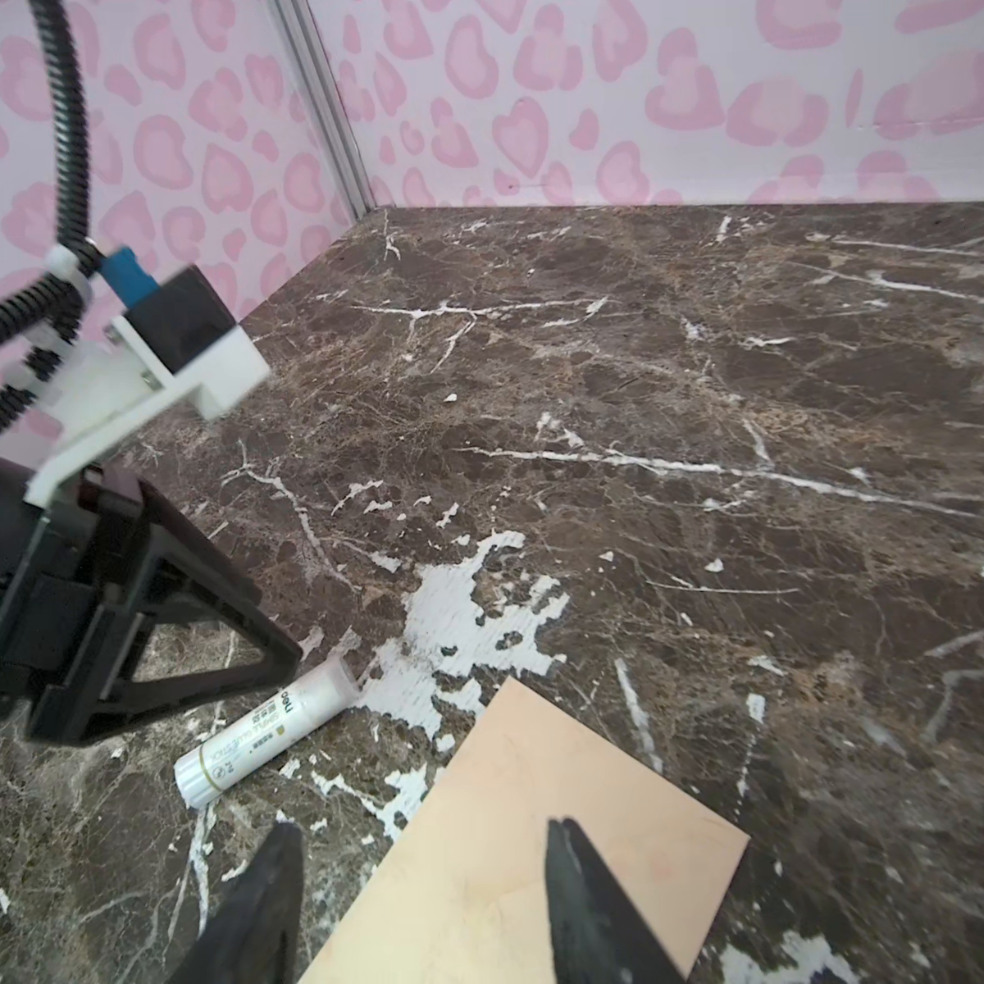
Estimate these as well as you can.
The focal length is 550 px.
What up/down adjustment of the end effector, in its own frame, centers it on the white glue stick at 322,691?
down by 13 centimetres
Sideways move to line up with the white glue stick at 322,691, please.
left by 5 centimetres
